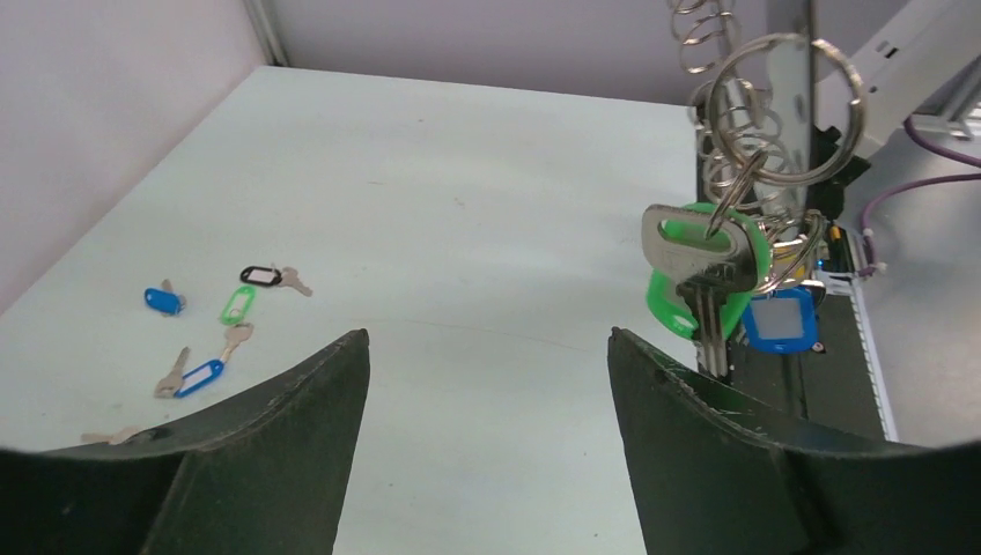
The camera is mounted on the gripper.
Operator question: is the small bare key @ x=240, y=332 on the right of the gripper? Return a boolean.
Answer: False
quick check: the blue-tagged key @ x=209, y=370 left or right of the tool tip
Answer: Left
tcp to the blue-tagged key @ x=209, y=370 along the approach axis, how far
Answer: 151 millimetres
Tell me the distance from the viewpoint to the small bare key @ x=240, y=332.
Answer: 492 millimetres
